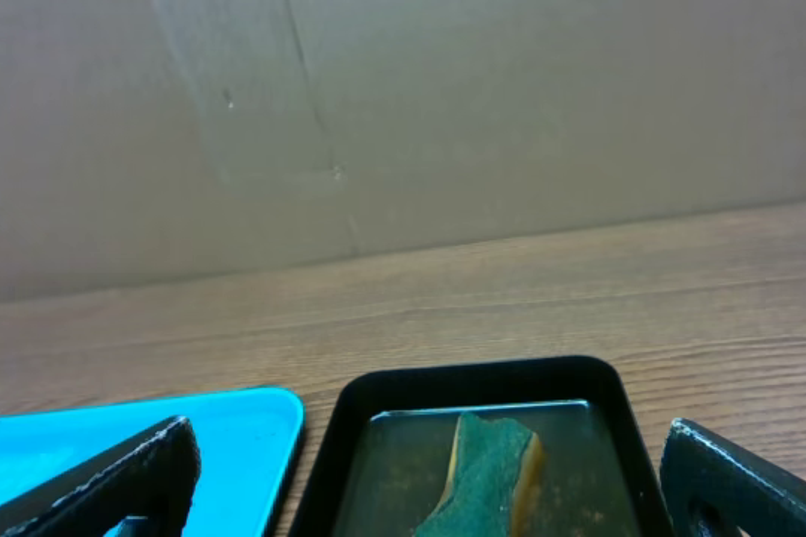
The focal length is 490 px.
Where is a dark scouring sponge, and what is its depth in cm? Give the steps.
Pixel: (482, 507)
Edge pixels: (448, 471), (530, 503)
Apparent size = sqrt((530 - 448)^2 + (503 - 471)^2) = 88 px
Real size ≈ 4.9 cm
Depth = focal length * real size / apparent size = 490 * 4.9 / 88 = 27.3 cm
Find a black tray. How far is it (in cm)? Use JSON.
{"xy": [376, 479], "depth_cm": 31.2}
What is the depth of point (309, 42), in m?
0.54
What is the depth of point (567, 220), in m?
0.61
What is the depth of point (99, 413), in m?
0.42
